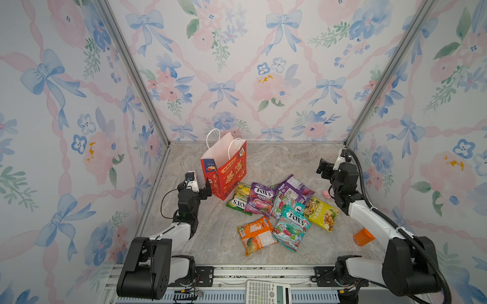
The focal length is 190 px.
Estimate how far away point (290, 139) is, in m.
1.27
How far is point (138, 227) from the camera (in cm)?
92.9
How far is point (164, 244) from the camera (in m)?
0.45
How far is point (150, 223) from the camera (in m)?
0.90
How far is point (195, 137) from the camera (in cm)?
124.8
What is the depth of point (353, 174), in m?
0.63
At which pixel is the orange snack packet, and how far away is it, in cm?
(255, 234), 83.3 cm
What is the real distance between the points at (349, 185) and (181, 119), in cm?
94.8
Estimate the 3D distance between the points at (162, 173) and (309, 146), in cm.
91.8
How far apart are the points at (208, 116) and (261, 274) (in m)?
0.85
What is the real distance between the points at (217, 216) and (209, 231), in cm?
8.0
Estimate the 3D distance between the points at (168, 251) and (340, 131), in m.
1.17
